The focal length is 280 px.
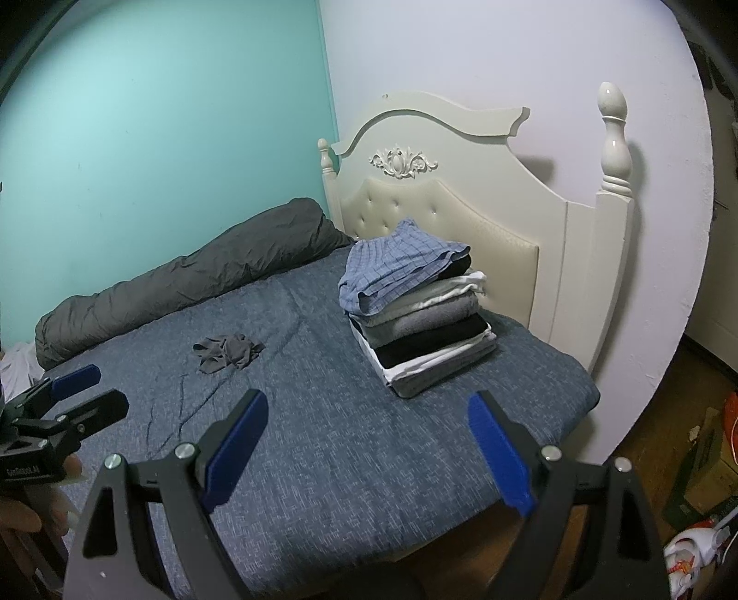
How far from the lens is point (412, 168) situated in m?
0.81

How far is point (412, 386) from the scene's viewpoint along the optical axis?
547 mm

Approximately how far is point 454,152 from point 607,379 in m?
0.71

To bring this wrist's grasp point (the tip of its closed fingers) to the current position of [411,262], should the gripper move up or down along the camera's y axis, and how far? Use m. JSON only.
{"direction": "up", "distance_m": 0.129}

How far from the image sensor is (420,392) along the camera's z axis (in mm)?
560

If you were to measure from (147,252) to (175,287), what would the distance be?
1.282ft

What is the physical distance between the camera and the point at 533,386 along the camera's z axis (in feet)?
1.58

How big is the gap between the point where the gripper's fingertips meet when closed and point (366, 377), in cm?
51.4

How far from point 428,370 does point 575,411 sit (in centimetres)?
31.2

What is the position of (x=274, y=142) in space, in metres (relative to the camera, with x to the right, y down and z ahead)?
(-0.503, -0.924, 1.250)

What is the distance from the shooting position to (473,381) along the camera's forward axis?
0.54 meters

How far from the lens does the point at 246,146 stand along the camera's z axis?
3.916 ft

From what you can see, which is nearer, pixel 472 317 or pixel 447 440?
pixel 447 440

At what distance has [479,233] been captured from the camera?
2.194ft

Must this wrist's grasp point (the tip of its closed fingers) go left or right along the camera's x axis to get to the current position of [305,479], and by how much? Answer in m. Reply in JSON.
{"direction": "left", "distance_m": 0.111}

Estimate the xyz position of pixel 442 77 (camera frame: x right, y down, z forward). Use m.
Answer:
(0.222, -0.725, 0.614)

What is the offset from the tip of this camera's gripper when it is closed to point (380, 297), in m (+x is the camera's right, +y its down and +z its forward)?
(0.017, -0.069, 0.337)

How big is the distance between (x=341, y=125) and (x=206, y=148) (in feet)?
2.40

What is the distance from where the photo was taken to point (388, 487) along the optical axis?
39.0cm

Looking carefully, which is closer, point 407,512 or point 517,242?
point 407,512

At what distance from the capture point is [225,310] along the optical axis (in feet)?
3.46

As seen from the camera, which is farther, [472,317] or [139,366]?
[139,366]

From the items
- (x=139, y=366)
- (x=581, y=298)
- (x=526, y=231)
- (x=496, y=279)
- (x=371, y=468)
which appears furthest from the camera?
(x=139, y=366)

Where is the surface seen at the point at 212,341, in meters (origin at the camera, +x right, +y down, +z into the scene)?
(-0.516, 0.081, 0.839)

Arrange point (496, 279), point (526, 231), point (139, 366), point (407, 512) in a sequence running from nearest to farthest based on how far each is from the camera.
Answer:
point (407, 512)
point (526, 231)
point (496, 279)
point (139, 366)

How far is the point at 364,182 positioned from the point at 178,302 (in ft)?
3.17

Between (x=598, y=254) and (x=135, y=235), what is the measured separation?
1.83m
